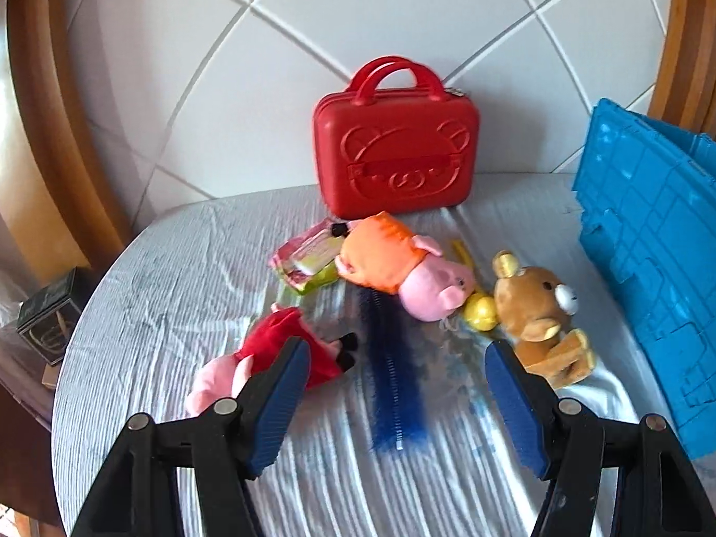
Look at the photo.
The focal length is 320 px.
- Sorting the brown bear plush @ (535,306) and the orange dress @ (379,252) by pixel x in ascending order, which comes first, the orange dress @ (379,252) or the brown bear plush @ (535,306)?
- The orange dress
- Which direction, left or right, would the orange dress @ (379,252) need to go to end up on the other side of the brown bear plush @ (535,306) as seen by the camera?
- Right
